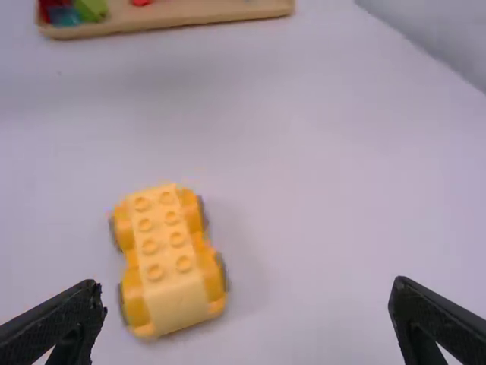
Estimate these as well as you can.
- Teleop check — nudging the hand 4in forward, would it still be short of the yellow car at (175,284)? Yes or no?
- no
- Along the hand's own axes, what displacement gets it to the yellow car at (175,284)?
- left 1.5in, down 1.9in, forward 2.1in
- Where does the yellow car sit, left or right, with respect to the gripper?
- left
